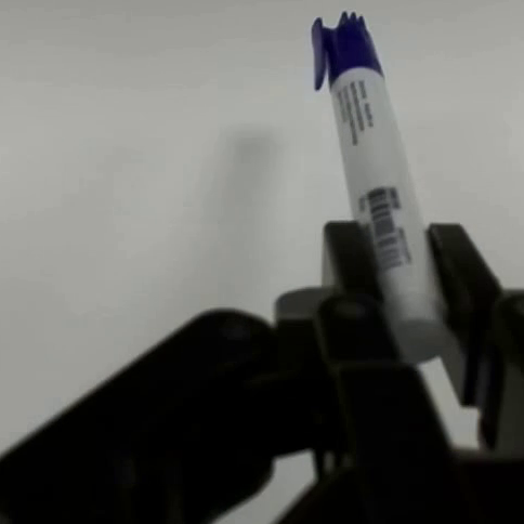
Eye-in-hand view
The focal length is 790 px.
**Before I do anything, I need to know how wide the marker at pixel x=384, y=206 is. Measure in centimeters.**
Approx. 1.4cm.

